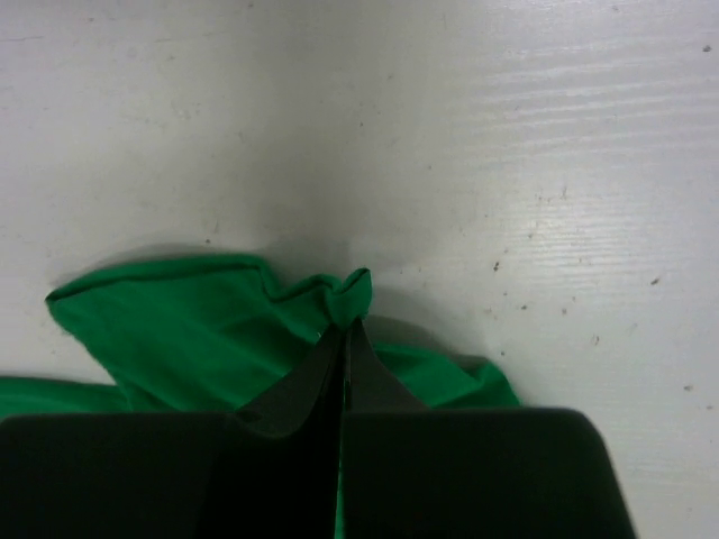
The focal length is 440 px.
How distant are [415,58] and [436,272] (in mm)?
68

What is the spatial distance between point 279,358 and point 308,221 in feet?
0.183

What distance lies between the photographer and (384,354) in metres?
0.164

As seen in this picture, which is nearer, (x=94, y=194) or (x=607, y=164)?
(x=607, y=164)

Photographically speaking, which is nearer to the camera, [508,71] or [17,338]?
[508,71]

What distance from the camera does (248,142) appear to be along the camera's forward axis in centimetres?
13.4

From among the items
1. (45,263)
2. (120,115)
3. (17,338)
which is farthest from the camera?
(17,338)

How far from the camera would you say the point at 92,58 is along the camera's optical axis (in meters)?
0.126

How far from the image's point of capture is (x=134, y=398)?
0.635ft

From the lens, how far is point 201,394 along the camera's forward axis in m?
0.185

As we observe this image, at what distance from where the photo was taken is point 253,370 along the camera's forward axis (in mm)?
175

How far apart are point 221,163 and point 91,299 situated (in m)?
0.080

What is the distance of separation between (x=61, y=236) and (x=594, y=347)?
201mm

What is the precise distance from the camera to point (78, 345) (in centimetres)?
19.2

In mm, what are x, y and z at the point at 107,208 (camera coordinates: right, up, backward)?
(-89, 23, -153)

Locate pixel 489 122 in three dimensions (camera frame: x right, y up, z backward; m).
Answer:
(0.036, 0.042, -0.123)

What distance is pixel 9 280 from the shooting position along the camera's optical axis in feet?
0.581

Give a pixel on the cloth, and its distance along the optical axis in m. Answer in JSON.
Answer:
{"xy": [352, 294], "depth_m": 0.145}
